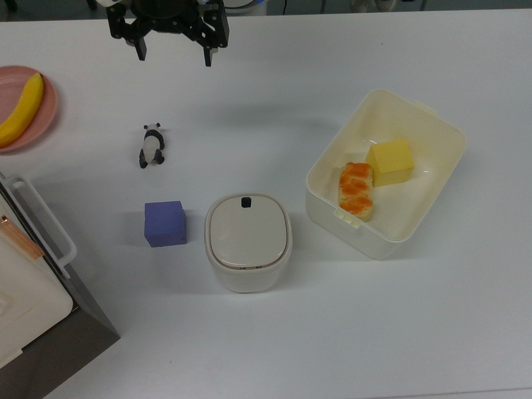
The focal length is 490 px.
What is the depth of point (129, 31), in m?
0.646
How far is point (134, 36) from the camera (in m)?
0.641
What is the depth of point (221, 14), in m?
0.614
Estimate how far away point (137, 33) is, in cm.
62.9
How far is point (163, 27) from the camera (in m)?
0.624
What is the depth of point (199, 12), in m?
0.604
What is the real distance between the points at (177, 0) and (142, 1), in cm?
3.9
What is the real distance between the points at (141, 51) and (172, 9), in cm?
13.0
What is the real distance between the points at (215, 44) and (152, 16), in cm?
10.3
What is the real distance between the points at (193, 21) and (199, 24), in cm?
2.7
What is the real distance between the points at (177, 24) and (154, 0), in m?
0.059
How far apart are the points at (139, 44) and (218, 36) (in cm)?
11.4
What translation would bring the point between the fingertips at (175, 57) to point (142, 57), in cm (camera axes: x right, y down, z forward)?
-4.4, 0.3, -0.9
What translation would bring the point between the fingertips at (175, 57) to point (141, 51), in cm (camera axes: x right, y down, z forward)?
-4.4, -0.2, -1.8
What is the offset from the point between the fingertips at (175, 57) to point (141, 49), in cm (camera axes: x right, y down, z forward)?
-4.3, -0.5, -2.3
